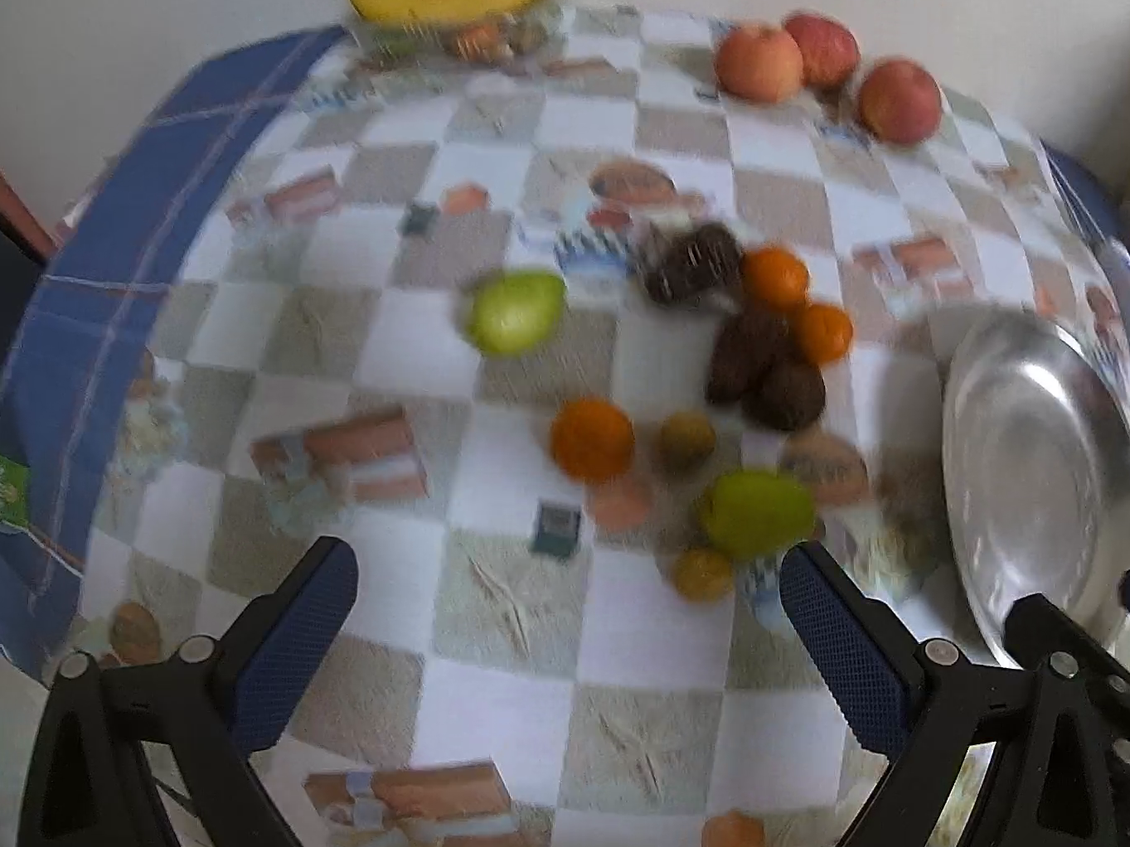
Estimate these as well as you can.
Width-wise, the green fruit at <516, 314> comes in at 4.3 cm.
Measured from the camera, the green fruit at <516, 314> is 22.7 cm away.
